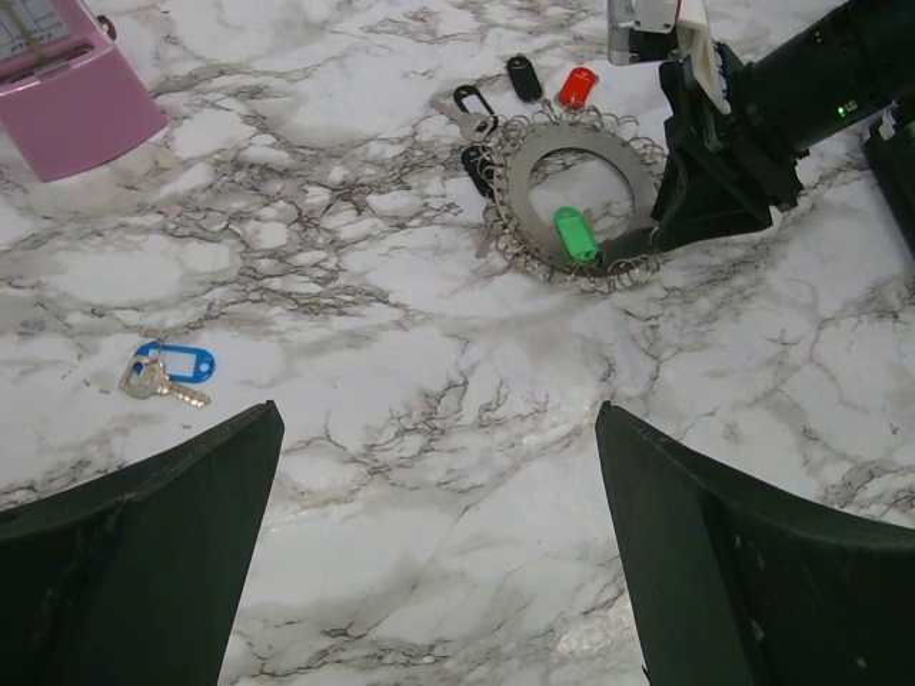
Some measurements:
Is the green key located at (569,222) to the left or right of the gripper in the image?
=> right
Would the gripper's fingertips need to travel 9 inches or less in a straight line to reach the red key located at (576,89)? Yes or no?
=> no
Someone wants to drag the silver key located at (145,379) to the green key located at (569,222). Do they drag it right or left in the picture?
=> right
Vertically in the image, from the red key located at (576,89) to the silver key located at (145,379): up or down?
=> down
